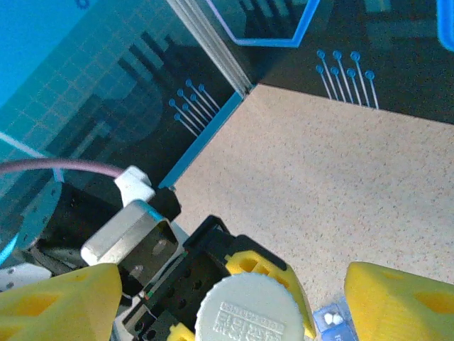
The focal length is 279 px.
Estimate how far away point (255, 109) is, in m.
0.756
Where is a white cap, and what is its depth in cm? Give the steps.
Location: (248, 309)
Opposite edges: (200, 306), (298, 306)
Size in the image = 298 - 200 = 98 px
True size ~ 3.8 cm
Depth = focal length * true size / size in the image = 279 * 3.8 / 98 = 10.8 cm
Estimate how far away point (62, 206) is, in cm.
19.9
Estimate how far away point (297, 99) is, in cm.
68.1
